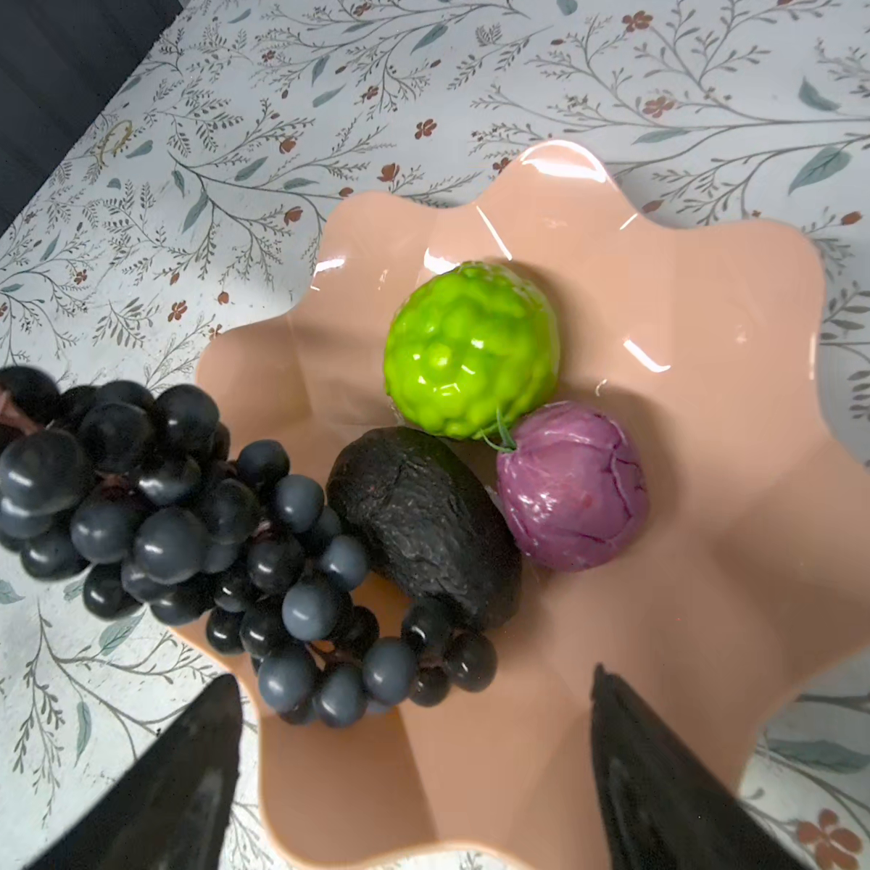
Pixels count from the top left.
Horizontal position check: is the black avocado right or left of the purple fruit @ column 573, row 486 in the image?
left

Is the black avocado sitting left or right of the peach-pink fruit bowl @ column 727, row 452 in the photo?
left

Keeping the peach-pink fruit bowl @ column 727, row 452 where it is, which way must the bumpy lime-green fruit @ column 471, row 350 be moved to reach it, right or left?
right

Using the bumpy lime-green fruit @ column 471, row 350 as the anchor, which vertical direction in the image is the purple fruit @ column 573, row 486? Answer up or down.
down

